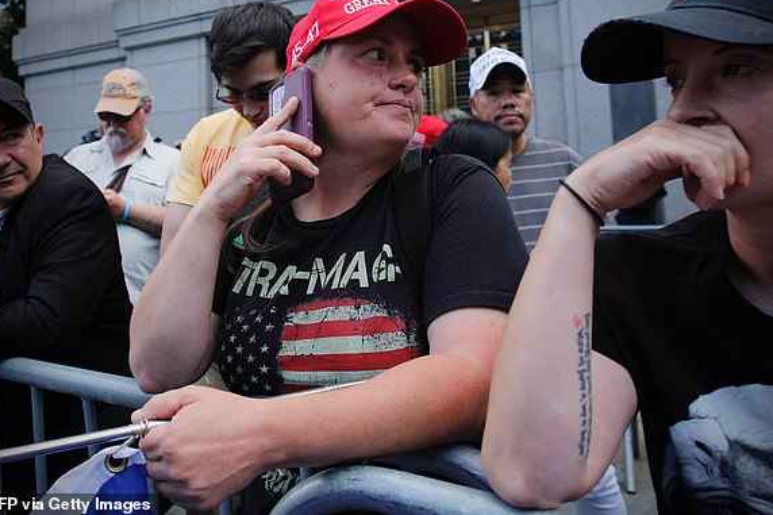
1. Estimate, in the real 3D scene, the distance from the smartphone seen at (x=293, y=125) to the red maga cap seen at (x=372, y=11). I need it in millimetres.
188mm
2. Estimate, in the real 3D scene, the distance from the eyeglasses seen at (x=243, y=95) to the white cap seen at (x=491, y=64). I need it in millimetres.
838mm
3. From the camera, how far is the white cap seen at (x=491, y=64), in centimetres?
222.4cm
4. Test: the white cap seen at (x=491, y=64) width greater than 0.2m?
no
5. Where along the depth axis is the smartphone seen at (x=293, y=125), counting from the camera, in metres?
1.164m
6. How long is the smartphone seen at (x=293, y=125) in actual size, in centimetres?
18.2cm
